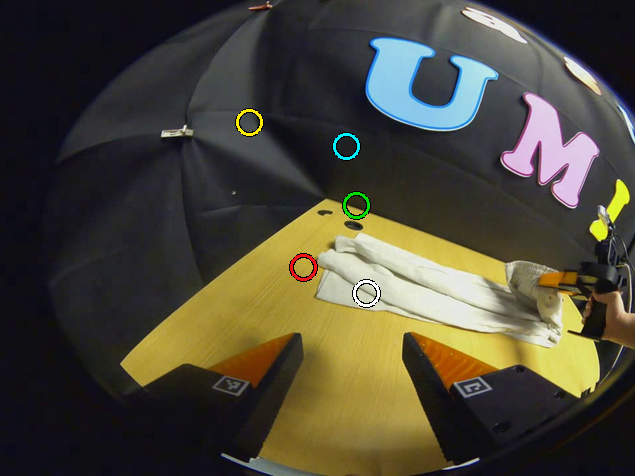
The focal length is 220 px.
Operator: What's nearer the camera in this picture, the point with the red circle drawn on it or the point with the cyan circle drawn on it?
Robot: the point with the red circle drawn on it
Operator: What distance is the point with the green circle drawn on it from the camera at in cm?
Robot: about 68.8 centimetres
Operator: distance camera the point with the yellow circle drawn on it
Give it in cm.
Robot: about 54.5 centimetres
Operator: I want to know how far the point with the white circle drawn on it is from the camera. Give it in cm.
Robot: about 35.0 centimetres
